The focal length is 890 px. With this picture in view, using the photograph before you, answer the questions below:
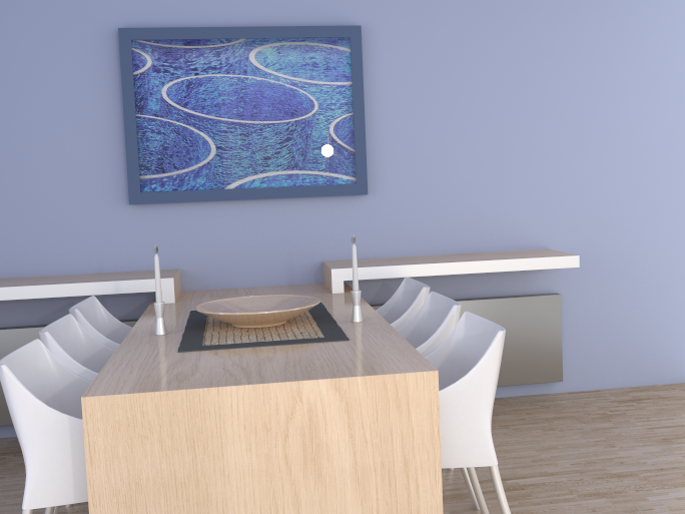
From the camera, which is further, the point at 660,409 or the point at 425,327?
the point at 660,409

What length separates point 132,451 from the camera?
2508 mm

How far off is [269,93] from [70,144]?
1062 millimetres

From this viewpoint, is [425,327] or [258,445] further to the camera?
[425,327]

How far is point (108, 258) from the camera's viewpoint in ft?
15.6

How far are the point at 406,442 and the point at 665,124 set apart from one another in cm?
324

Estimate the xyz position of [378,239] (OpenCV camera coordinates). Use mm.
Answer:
(198, -94, 4905)

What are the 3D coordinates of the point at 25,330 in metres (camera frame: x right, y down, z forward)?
(-1.62, 0.37, 4.66)

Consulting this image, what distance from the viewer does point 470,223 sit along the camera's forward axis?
195 inches

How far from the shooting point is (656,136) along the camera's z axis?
5037 millimetres

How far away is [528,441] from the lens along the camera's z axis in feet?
13.8

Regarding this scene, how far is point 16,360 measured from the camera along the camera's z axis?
291cm

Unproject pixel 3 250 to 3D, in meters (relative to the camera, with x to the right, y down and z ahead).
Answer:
(-1.75, -0.03, 4.69)

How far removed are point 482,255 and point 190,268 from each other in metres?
1.57

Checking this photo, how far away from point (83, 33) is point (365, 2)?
4.84ft

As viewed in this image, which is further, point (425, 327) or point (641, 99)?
point (641, 99)

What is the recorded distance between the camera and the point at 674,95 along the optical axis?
503 centimetres

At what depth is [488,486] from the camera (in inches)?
143

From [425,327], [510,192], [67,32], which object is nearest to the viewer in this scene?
[425,327]

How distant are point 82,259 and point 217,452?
8.15 feet

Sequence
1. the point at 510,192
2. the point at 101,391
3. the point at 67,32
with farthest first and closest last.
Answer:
the point at 510,192
the point at 67,32
the point at 101,391

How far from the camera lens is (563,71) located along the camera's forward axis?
195 inches

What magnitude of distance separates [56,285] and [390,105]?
1.96m
